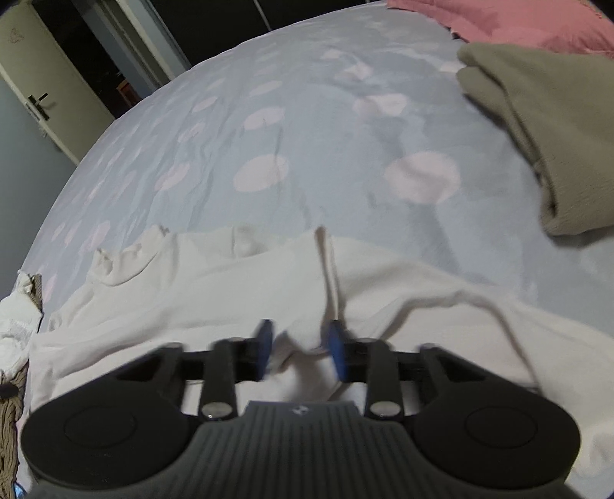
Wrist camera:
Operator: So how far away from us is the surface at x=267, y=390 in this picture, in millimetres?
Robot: 157 mm
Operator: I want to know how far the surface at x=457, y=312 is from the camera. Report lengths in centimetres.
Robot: 14.7 cm
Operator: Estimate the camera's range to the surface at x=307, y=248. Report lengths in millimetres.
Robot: 182 mm
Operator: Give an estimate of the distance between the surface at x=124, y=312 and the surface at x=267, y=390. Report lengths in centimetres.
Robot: 18.7 cm
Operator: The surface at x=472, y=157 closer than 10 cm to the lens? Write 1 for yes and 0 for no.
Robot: 0
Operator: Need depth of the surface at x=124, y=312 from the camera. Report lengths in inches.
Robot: 9.7 in
